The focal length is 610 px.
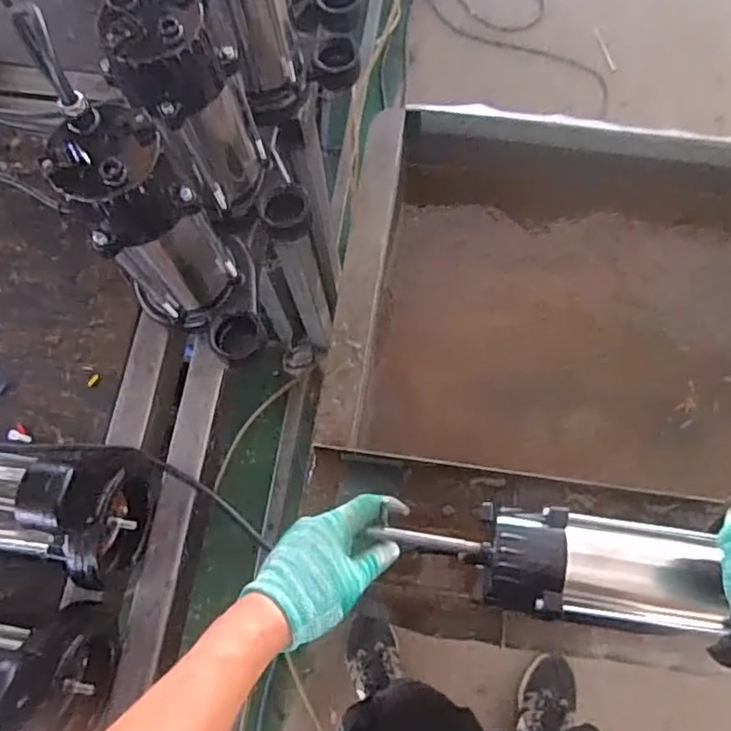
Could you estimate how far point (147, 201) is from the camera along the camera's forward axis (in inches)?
19.24

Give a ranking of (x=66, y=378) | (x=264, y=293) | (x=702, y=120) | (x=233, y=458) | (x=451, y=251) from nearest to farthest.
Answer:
(x=66, y=378)
(x=451, y=251)
(x=264, y=293)
(x=233, y=458)
(x=702, y=120)

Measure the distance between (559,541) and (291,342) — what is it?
819 millimetres

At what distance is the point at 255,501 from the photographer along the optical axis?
136.6 cm

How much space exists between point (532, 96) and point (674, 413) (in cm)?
118.4

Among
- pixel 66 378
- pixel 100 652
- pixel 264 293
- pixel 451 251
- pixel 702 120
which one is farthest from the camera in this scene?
pixel 702 120

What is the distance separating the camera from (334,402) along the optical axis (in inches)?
24.79

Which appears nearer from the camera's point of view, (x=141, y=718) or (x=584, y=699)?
(x=141, y=718)

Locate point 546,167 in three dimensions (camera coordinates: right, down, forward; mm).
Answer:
(241, -263, 820)

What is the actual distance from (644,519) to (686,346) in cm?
31.5

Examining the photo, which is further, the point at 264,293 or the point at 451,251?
the point at 264,293

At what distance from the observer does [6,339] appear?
662mm

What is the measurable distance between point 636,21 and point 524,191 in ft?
3.97

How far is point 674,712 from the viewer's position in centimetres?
114.0

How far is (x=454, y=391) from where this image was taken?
30.35 inches

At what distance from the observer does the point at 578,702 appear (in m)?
1.18

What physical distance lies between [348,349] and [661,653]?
0.41 meters

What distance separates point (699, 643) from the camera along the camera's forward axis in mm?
538

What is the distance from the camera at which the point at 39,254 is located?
68.6cm

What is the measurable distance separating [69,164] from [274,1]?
30.2 cm

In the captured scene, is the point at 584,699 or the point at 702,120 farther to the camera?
the point at 702,120

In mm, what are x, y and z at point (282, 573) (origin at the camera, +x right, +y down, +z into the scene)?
(-64, 159, 468)

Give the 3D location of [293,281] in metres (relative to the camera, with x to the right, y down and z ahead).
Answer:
(-0.114, -0.133, 0.984)
